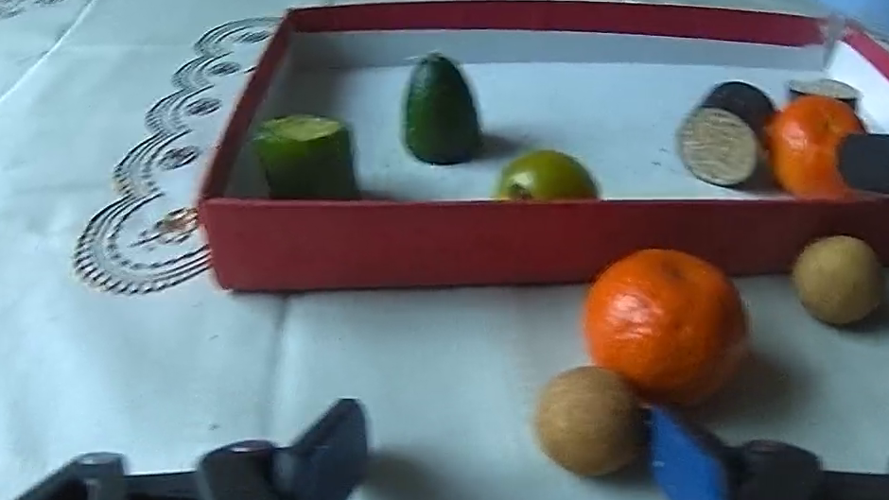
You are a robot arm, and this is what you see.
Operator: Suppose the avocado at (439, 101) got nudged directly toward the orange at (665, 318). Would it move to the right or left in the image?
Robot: right
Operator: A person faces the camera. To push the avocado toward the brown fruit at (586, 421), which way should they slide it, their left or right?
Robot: left
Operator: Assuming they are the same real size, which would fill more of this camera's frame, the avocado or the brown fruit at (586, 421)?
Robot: the brown fruit
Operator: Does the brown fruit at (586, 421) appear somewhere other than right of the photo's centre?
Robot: no
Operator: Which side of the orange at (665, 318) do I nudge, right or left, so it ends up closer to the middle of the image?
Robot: right
